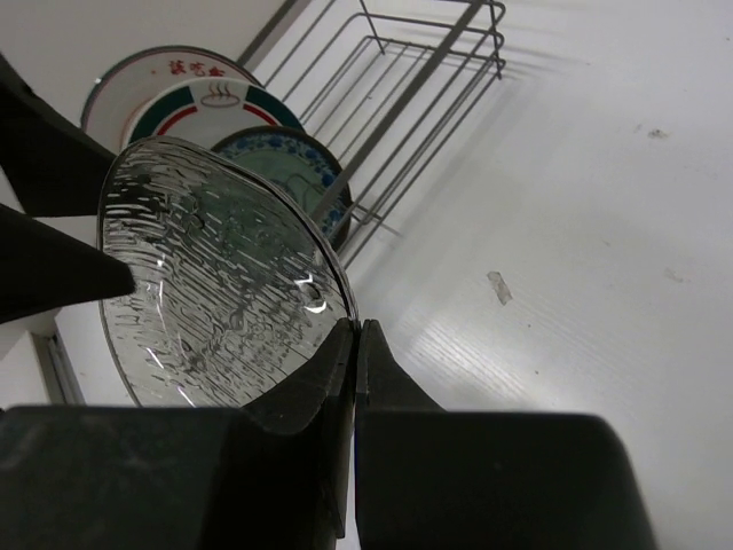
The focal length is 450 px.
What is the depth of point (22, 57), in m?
0.532
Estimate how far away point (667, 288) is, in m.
0.294
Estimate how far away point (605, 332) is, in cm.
30.0
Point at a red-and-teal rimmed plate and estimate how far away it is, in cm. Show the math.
Position in the image: (199, 111)
Edge pixels: (141, 113), (291, 113)
Span in the image = 291 - 141 = 150 px
Physical span ≈ 13.2 cm
Depth = focal length * physical span / span in the image = 450 * 13.2 / 150 = 39.6 cm
